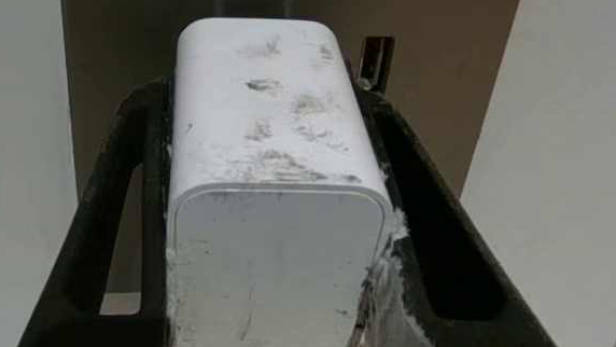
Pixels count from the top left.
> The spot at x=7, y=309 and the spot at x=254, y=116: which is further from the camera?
spot at x=7, y=309
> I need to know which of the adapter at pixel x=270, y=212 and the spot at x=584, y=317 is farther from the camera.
spot at x=584, y=317
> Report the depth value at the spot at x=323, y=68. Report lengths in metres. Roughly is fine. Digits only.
0.11
